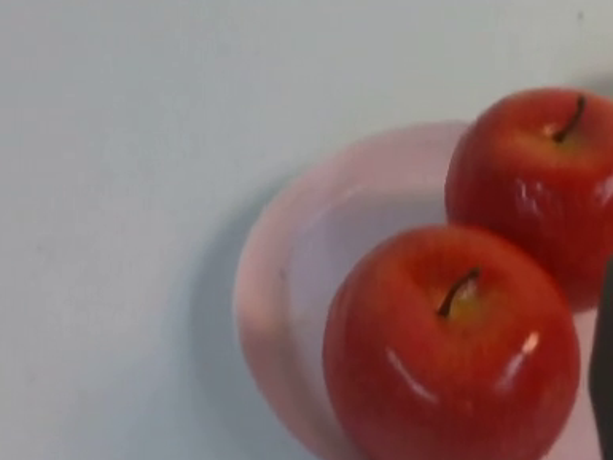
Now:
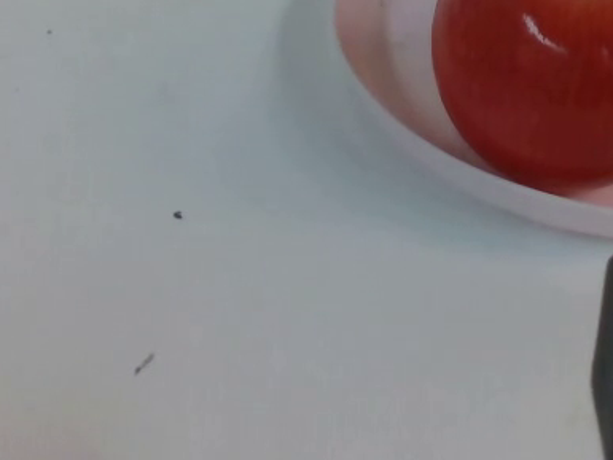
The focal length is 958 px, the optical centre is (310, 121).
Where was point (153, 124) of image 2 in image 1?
[82, 454]
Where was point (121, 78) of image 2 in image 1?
[47, 403]
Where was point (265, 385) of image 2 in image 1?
out of view
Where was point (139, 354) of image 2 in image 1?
out of view
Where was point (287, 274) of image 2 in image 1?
out of view
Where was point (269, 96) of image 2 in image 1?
[188, 402]
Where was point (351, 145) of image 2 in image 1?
[267, 450]
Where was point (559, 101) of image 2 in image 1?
[439, 440]
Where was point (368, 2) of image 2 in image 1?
[269, 281]
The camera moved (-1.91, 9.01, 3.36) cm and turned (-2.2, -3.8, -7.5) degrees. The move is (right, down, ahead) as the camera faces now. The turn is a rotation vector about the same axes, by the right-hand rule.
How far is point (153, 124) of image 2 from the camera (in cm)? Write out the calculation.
Match in image 1: (82, 454)
Lens distortion: small
Without the rotation = (82, 454) rotated by (2.2, 3.8, 7.5) degrees = (112, 381)
Parallax in y = 381 - 124 = 257 px
Pixels from centre = 381 - 121 = 260 px
Depth = (focal length * move down - pixels from centre * move ahead) / parallax = (958 * 9.01 - 260 * 3.36) / 257 = (8631.58 - 873.6) / 257 = 7757.98 / 257 = 30.2 cm
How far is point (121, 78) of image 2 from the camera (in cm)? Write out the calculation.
Match in image 1: (47, 403)
Lens distortion: small
Without the rotation = (47, 403) rotated by (2.2, 3.8, 7.5) degrees = (85, 328)
Parallax in y = 328 - 78 = 250 px
Pixels from centre = 328 - 121 = 207 px
Depth = (focal length * move down - pixels from centre * move ahead) / parallax = (958 * 9.01 - 207 * 3.36) / 250 = (8631.58 - 695.52) / 250 = 7936.06 / 250 = 31.7 cm
